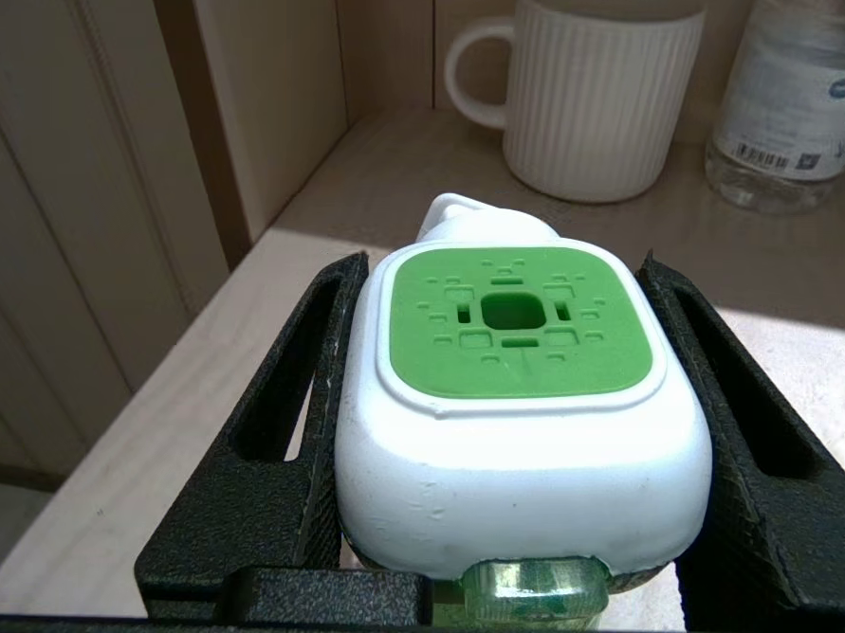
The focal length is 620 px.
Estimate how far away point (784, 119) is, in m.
0.28
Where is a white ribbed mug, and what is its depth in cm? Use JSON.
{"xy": [603, 32], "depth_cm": 26.2}
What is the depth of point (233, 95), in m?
0.25
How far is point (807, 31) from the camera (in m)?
0.26
